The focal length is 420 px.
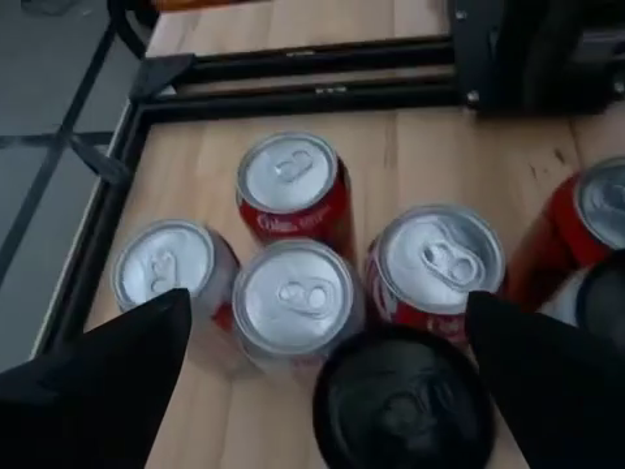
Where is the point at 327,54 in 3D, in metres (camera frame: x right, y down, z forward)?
(0.014, -0.175, 0.411)

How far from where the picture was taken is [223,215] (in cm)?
35.8

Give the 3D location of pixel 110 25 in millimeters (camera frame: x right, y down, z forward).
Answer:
(-1001, -1034, 2031)

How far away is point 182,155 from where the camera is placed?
0.399m

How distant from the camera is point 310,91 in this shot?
394mm

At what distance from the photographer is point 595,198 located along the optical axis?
18.8 centimetres

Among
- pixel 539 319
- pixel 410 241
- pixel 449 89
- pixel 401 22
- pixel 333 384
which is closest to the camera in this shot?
pixel 539 319

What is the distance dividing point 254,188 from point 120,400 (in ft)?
0.521

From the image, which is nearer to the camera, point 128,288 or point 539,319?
point 539,319

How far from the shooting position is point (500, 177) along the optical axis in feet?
1.112

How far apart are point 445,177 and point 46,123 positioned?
192.7 cm

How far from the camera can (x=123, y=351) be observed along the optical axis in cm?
7.0

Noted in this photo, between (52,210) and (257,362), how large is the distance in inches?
63.26

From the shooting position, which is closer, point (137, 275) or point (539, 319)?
point (539, 319)

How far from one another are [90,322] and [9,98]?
2.092 metres

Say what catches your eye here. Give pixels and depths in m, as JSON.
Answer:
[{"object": "black can", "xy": [402, 400], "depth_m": 0.128}]

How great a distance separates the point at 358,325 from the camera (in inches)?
7.46

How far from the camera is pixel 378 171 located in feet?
1.177
